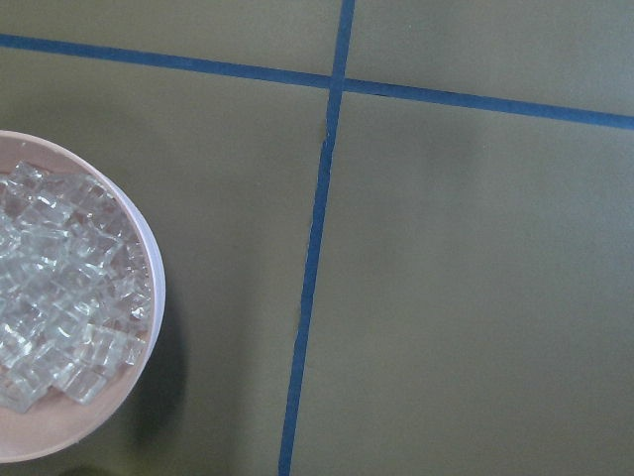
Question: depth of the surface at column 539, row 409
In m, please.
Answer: 0.369

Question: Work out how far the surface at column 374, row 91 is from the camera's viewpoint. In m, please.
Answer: 0.362

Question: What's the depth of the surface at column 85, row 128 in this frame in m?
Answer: 0.367

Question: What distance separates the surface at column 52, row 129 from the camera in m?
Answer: 0.367

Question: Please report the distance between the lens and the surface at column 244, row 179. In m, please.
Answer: 0.366

